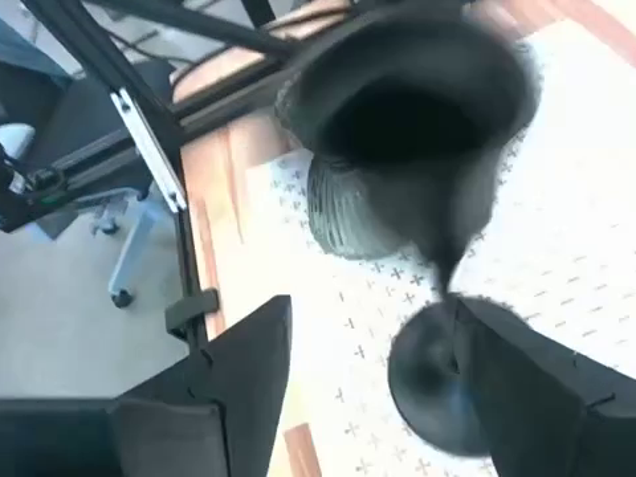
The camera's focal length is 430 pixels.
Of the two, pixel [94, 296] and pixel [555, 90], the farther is pixel [94, 296].
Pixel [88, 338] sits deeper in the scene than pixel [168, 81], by 39.6 inches.
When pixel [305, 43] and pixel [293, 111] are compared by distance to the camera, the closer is pixel [293, 111].
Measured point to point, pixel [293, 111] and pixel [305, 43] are 16.6 inches apart.
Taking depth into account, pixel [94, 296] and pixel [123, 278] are 7.8 inches apart.
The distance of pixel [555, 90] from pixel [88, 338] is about 70.1 inches.
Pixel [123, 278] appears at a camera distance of 66.9 inches.
